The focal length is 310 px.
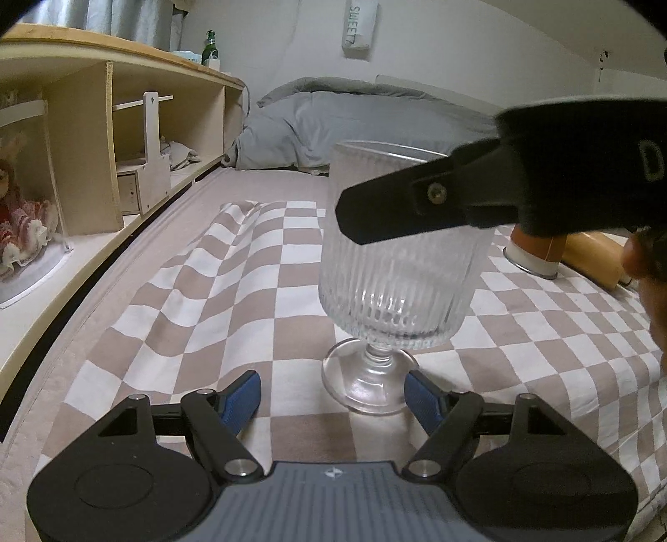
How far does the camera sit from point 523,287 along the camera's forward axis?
0.287m

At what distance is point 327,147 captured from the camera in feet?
2.834

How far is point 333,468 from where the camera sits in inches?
2.42

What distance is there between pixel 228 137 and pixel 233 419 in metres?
1.304

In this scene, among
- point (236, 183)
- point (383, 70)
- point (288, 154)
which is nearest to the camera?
point (236, 183)

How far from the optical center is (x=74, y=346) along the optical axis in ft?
0.686

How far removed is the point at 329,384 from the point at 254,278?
12.9 centimetres

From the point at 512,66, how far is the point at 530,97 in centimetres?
20.0

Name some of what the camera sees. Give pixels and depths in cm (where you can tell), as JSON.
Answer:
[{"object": "checkered cloth", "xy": [208, 292], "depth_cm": 28.5}, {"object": "clear ribbed footed glass cup", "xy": [396, 267]}, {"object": "wooden roller", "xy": [596, 259], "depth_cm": 31.4}]

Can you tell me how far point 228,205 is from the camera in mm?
467

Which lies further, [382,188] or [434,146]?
[434,146]

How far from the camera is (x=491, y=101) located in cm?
115.0

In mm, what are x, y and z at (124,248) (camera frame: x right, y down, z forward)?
(-299, -81, 366)

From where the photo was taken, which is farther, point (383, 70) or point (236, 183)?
point (383, 70)

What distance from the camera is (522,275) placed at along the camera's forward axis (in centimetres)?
31.1

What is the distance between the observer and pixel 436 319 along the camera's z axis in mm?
111

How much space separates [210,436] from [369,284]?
0.071 meters

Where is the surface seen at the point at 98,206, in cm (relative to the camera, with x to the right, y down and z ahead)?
(-32.8, -13.7, 32.5)
